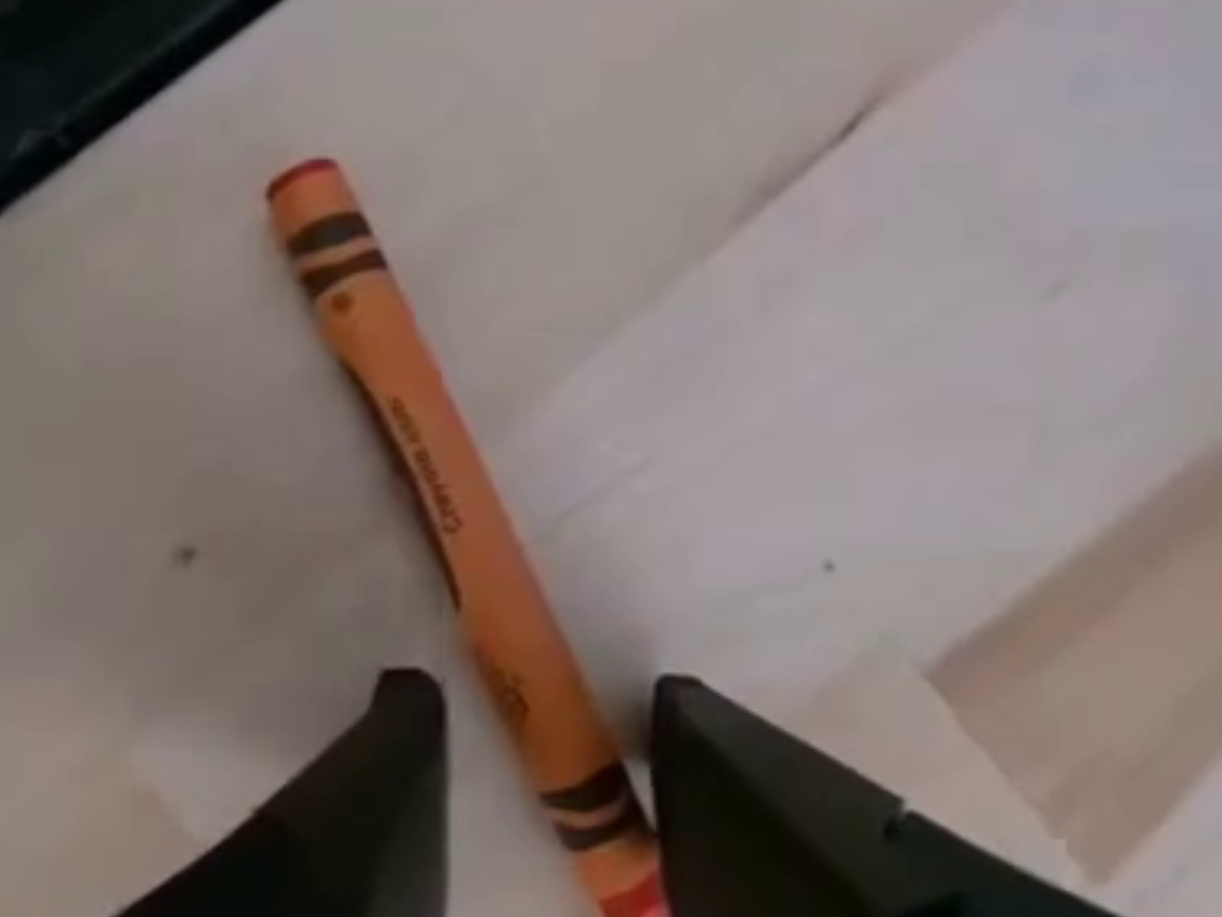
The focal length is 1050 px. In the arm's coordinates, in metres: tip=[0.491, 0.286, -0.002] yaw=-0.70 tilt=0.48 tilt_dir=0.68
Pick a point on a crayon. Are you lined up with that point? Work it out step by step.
Crayon: at (524, 658)
Where the gripper would land: (565, 717)
Offset right in the image ≈ -0.007 m
Offset up in the image ≈ 0.006 m
Image right, in the arm's axes = (cos(yaw), sin(yaw)) = (cos(-0.70), sin(-0.70)) = (0.765, -0.644)
Image up, in the arm's axes = (-sin(yaw), cos(yaw)) = (0.644, 0.765)
Move = offset right × image right + offset up × image up = -0.007 × (0.765, -0.644) + 0.006 × (0.644, 0.765) = (-0.001, 0.009) m
Target = tip + move = (0.491, 0.286) + (-0.001, 0.009) = (0.490, 0.295) m
Length of the move = √((-0.001)² + 0.009²) = 0.009 m
Lined up (within 0.02 m)? 0.009 < 0.02, so yes
